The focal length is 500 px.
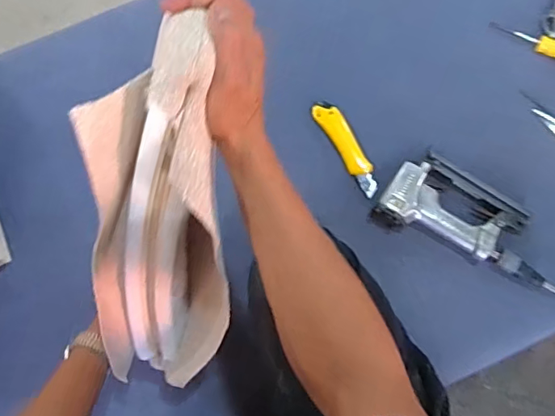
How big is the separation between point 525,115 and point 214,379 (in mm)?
617

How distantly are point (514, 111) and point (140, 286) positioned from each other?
62.4 centimetres

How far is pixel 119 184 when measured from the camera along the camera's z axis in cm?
42.3

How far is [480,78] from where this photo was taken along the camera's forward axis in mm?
810

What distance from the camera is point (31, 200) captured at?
2.590ft

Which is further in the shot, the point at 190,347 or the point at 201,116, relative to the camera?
the point at 190,347

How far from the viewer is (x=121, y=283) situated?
20.07 inches

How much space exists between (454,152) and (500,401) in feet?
2.931

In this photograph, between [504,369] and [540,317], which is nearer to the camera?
[540,317]

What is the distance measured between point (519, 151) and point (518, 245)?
154 mm

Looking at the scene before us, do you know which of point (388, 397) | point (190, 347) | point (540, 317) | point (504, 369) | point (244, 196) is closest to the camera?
point (388, 397)

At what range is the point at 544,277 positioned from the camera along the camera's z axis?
707 millimetres

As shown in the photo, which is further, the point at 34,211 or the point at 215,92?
the point at 34,211

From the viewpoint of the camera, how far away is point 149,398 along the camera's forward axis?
2.325 ft

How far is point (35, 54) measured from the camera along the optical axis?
810 mm

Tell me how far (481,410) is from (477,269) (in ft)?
2.711

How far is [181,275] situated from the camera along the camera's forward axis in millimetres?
525

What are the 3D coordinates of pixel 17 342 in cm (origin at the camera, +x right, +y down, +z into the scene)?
(-40.2, 20.7, 78.0)

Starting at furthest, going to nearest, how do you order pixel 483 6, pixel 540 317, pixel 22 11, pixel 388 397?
pixel 22 11 > pixel 483 6 > pixel 540 317 > pixel 388 397

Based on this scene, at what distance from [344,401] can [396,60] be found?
645mm

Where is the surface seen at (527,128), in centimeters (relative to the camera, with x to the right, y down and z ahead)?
(38.7, -12.2, 77.5)

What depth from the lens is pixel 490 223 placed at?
72.6 cm

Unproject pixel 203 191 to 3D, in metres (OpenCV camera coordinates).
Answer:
(-0.058, -0.013, 0.398)
